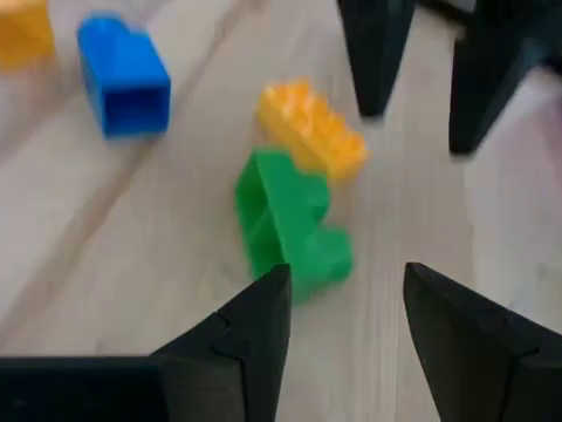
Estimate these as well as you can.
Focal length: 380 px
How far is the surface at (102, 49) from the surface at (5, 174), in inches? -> 2.7 in
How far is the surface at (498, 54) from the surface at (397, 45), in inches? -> 2.5 in
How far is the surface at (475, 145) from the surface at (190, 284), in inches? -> 5.4 in
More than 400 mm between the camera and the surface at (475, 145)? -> nope
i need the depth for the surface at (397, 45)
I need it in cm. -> 13.8 cm
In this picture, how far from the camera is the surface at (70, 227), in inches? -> 6.3 in
